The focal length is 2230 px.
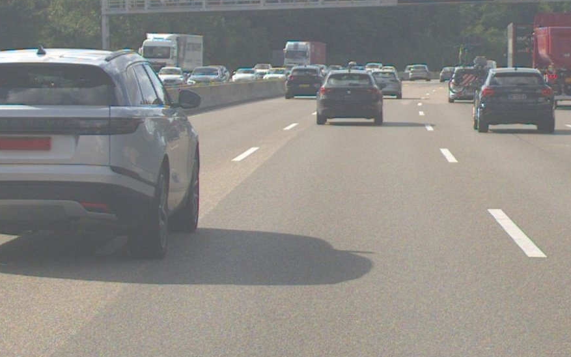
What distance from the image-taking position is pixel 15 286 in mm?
15505

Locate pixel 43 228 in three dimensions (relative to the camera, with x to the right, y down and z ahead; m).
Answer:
(-1.66, 0.34, 15.44)

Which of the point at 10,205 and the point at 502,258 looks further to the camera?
the point at 502,258

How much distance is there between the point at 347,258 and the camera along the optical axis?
1778 centimetres

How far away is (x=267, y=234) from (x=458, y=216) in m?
3.20

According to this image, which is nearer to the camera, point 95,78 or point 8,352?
point 8,352

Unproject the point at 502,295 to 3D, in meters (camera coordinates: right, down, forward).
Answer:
(1.46, 0.78, 14.97)

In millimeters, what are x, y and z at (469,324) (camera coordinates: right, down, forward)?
(1101, 869, 13394)

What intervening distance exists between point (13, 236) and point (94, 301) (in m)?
1.20

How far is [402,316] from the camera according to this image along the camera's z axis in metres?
13.8

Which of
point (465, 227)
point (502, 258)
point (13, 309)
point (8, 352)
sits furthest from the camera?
point (465, 227)

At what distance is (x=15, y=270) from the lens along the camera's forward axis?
1672 cm

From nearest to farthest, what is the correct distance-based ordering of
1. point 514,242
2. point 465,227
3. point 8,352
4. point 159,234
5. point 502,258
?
point 8,352, point 159,234, point 502,258, point 514,242, point 465,227

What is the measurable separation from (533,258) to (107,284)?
390cm

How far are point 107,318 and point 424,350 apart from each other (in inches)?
92.0

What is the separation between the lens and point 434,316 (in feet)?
45.4

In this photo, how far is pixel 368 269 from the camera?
16825 mm

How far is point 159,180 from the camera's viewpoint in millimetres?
16115

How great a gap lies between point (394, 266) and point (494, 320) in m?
3.63

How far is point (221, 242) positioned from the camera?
63.2 feet

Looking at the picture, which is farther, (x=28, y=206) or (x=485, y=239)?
(x=485, y=239)

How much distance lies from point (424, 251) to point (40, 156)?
4.59 m

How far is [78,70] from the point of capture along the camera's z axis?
15589 millimetres
